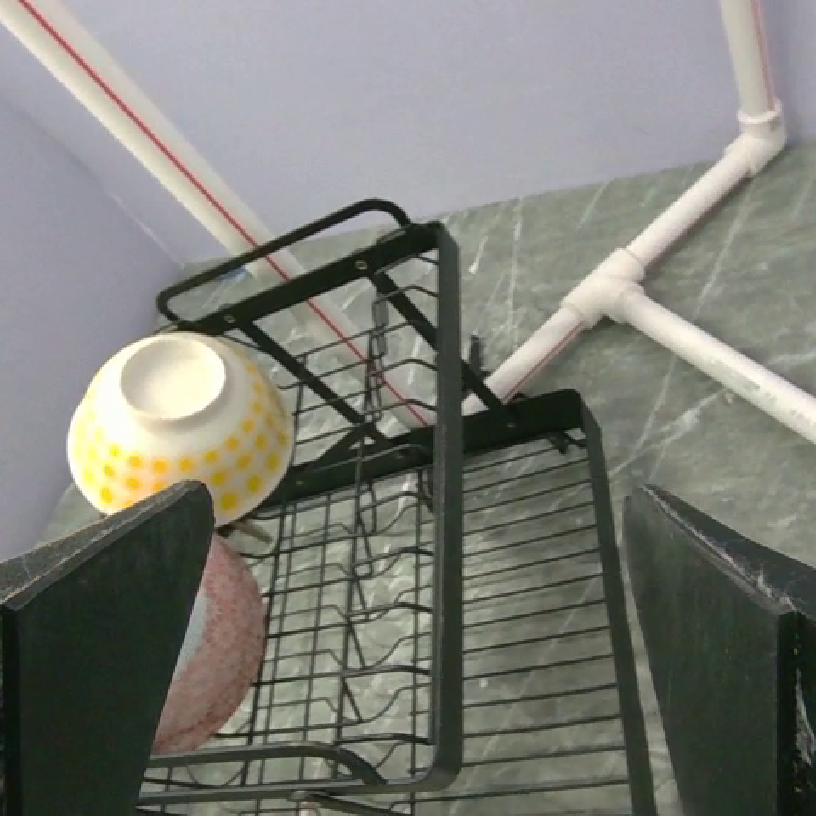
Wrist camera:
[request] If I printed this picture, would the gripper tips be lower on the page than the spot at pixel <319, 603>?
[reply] No.
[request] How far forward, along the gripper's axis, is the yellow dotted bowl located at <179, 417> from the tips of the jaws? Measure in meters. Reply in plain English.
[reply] I'd say 0.144m.
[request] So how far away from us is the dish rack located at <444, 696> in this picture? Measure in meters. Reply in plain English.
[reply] Somewhere near 0.252m.
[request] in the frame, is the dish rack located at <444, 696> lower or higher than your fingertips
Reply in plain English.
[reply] In the frame, the dish rack located at <444, 696> appears lower than the fingertips.
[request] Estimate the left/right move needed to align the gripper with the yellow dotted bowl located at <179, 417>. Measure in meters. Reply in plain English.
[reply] That's 0.124m to the left.
